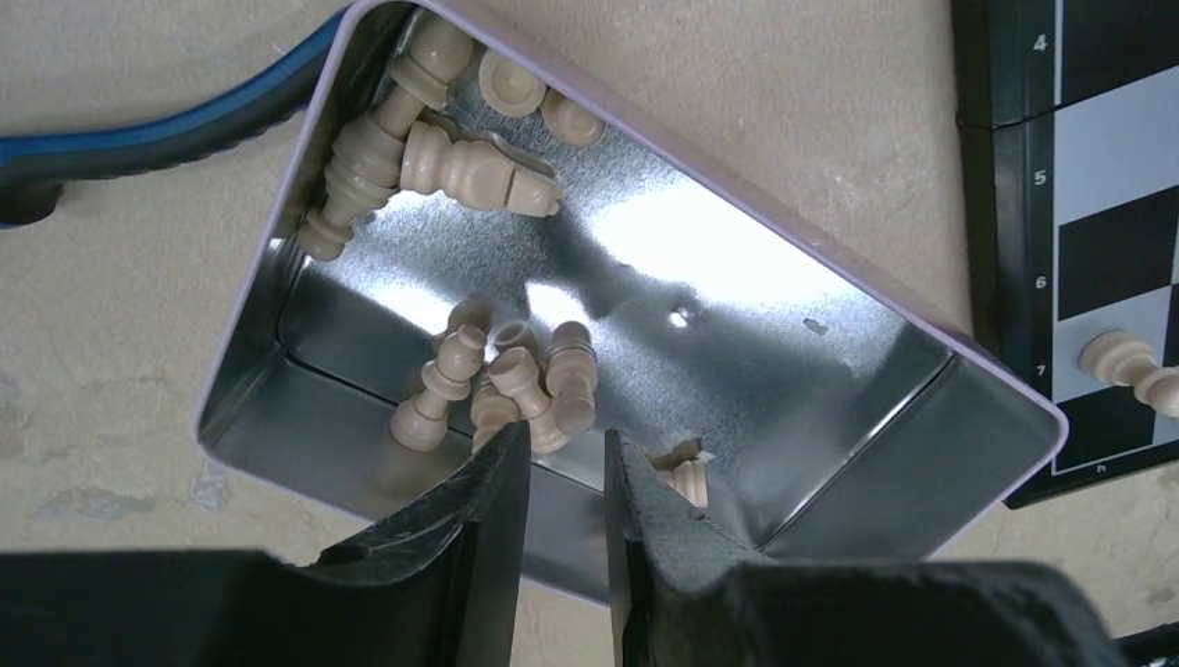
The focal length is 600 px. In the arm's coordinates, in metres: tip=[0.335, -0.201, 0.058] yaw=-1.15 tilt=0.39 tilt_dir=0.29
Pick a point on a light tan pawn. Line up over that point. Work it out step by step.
Light tan pawn: at (448, 371)
Spot straight below the gripper: (566, 374)
Gap right in the picture ≈ -0.034 m
Gap up in the picture ≈ 0.003 m
Picture right, in the arm's axes = (cos(yaw), sin(yaw)) = (cos(-1.15), sin(-1.15)) = (0.408, -0.913)
Picture up, in the arm's axes = (-sin(yaw), cos(yaw)) = (0.913, 0.408)
Move = gap right × picture right + gap up × picture up = -0.034 × (0.408, -0.913) + 0.003 × (0.913, 0.408) = (-0.011, 0.032) m
Goal = tip + move = (0.335, -0.201) + (-0.011, 0.032) = (0.324, -0.169) m
Length of the move = √((-0.011)² + 0.032²) = 0.034 m
Lined up before moving (within 0.02 m)? 0.034 ≥ 0.02, so no
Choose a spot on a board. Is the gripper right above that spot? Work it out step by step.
Board: at (1067, 77)
Spot straight below the gripper: (566, 374)
Gap right in the picture ≈ 0.121 m
Gap up in the picture ≈ 0.081 m
Picture right, in the arm's axes = (cos(yaw), sin(yaw)) = (cos(-1.15), sin(-1.15)) = (0.408, -0.913)
Picture up, in the arm's axes = (-sin(yaw), cos(yaw)) = (0.913, 0.408)
Move = gap right × picture right + gap up × picture up = 0.121 × (0.408, -0.913) + 0.081 × (0.913, 0.408) = (0.123, -0.077) m
Goal = tip + move = (0.335, -0.201) + (0.123, -0.077) = (0.458, -0.278) m
Length of the move = √(0.123² + (-0.077)²) = 0.145 m
Lined up (within 0.02 m)? 0.145 ≥ 0.02, so no
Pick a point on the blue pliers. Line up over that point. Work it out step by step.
Blue pliers: at (46, 160)
Spot straight below the gripper: (566, 374)
Gap right in the picture ≈ -0.115 m
Gap up in the picture ≈ 0.063 m
Picture right, in the arm's axes = (cos(yaw), sin(yaw)) = (cos(-1.15), sin(-1.15)) = (0.408, -0.913)
Picture up, in the arm's axes = (-sin(yaw), cos(yaw)) = (0.913, 0.408)
Move = gap right × picture right + gap up × picture up = -0.115 × (0.408, -0.913) + 0.063 × (0.913, 0.408) = (0.011, 0.131) m
Goal = tip + move = (0.335, -0.201) + (0.011, 0.131) = (0.346, -0.070) m
Length of the move = √(0.011² + 0.131²) = 0.131 m
Lined up before moving (within 0.02 m)? 0.131 ≥ 0.02, so no
